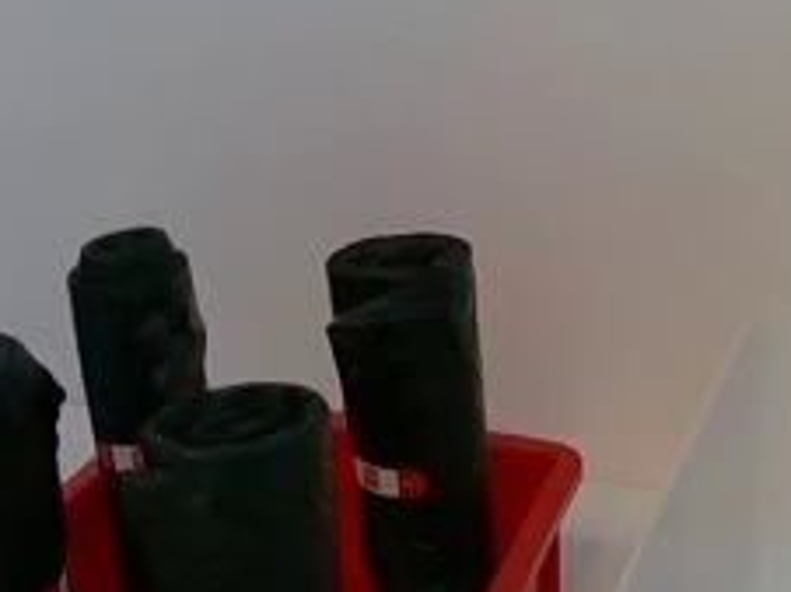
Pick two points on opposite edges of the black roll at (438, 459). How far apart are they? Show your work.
Actual size: about 4.1 cm
Edge pixels: (358, 466), (484, 456)
Size in pixels = sqrt((484 - 358)^2 + (466 - 456)^2) = 126 px
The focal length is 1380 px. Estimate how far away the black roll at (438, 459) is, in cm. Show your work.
Distance from the camera = focal length * actual size / size in pixels = 1380 * 4.1 / 126 = 44.9 cm
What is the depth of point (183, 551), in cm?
33.4
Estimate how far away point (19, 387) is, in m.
0.365
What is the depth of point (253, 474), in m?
0.330
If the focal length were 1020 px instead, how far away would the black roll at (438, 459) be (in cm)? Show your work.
Distance from the camera = focal length * actual size / size in pixels = 1020 * 4.1 / 126 = 33.2 cm
